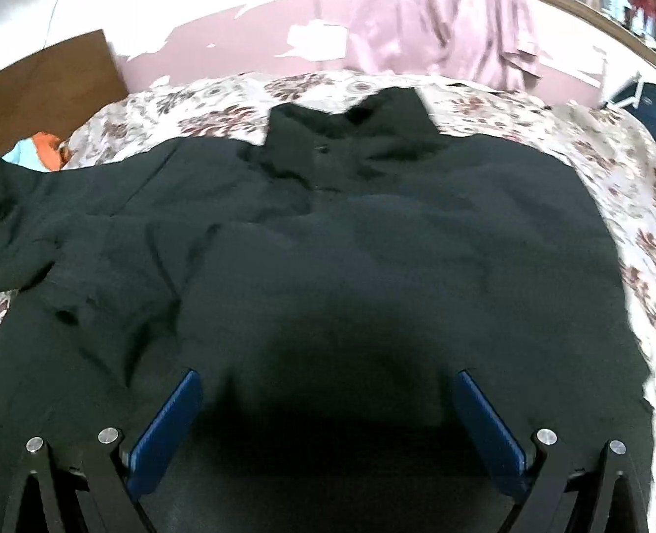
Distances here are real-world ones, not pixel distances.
**Any idea how far pixel (574, 248) is from pixel (154, 461)?**
Estimated: 222 mm.

**I'd like the distance from the camera to pixel (529, 321).**
114 mm.

**From where the camera stands, is pixel (154, 461) or pixel (278, 180) closer?**
Pretty sure it's pixel (154, 461).

**Which one is more in the foreground, pixel (294, 136) or pixel (574, 248)?**
Pixel (574, 248) is in front.

**Pixel (278, 180) from pixel (529, 321), distance?**
Straight line: 289 mm.

**What's the camera depth reading for pixel (557, 302)?**
117 mm.

**Range to pixel (130, 80)?**
That's 1045 mm.

**How far apart are pixel (294, 136) and pixel (557, 302) in real space, point to point?**
Roughly 305 mm in a straight line.

